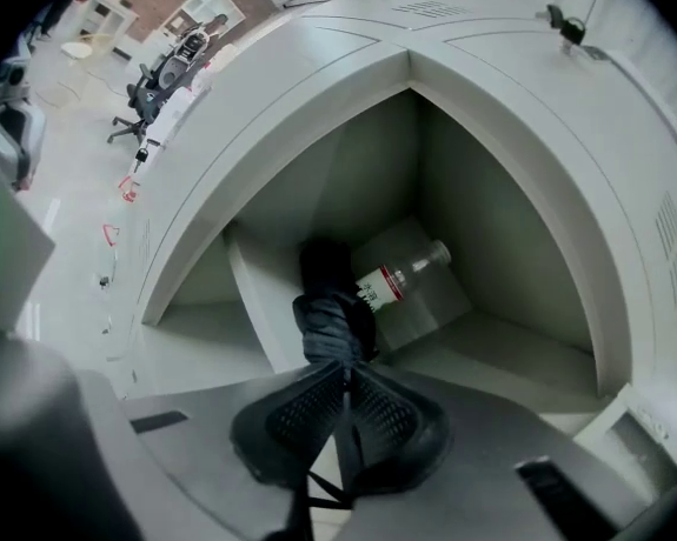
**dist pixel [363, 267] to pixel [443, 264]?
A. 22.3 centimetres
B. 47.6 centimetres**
A

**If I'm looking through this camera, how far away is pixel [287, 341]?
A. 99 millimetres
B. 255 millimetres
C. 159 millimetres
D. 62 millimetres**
C

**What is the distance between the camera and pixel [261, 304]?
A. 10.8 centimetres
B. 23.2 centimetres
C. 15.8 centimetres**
C

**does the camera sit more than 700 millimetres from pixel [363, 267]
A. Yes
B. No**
B

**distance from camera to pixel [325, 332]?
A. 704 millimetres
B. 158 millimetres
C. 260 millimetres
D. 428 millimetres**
B

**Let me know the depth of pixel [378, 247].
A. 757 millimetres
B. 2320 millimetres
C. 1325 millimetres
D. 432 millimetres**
D

